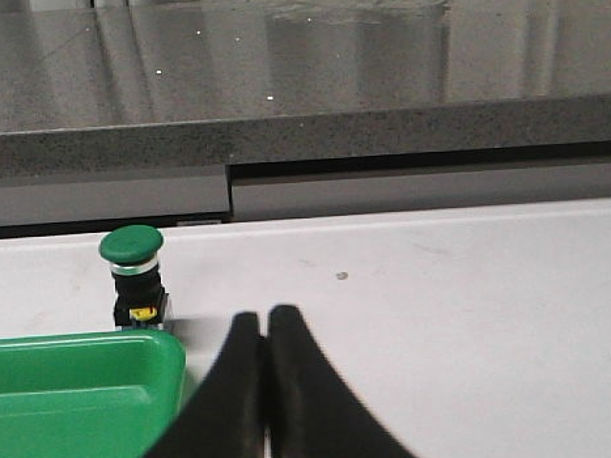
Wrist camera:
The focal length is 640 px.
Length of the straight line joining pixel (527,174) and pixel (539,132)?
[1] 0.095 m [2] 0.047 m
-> 2
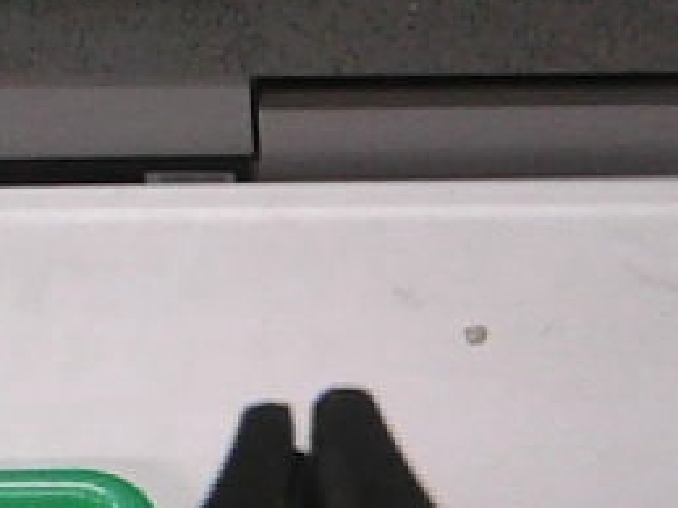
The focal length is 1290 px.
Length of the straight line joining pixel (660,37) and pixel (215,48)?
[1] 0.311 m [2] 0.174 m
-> 2
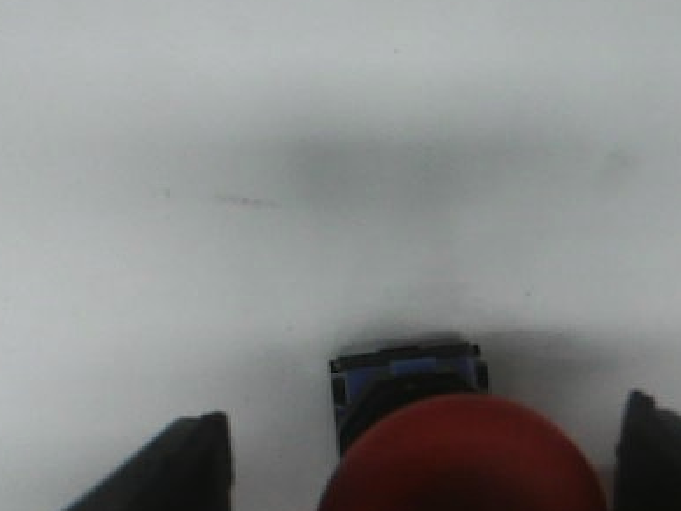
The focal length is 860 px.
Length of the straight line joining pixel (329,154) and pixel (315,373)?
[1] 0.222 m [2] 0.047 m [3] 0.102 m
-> 2
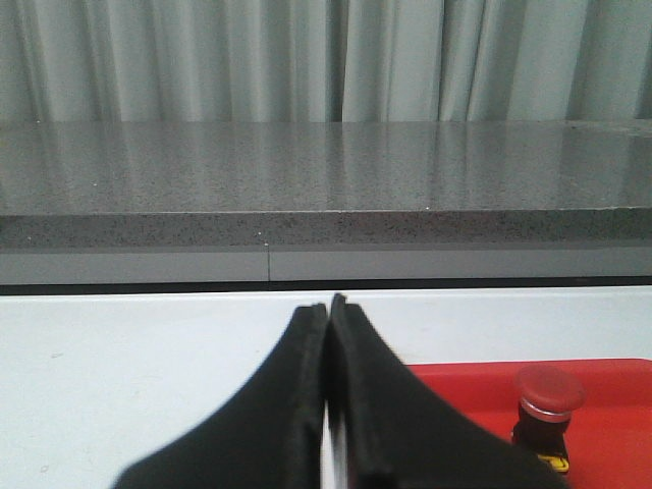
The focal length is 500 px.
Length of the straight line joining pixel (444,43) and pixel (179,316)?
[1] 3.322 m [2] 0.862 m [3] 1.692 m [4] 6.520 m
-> 2
